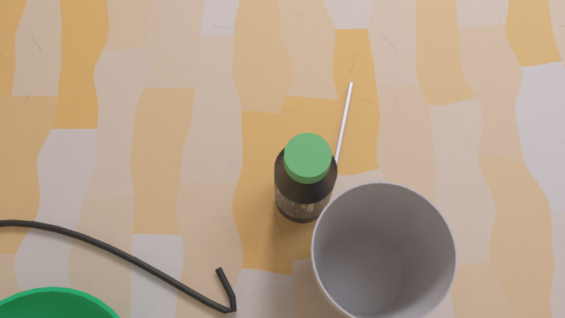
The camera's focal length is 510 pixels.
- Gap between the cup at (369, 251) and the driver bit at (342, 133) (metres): 0.051
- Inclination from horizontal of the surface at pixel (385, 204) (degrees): 83
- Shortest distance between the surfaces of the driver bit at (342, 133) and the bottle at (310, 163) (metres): 0.013
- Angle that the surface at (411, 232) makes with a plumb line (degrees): 10
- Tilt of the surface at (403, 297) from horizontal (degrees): 78
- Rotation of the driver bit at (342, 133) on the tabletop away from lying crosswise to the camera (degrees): 77
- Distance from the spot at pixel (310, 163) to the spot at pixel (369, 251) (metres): 0.110
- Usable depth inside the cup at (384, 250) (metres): 0.085
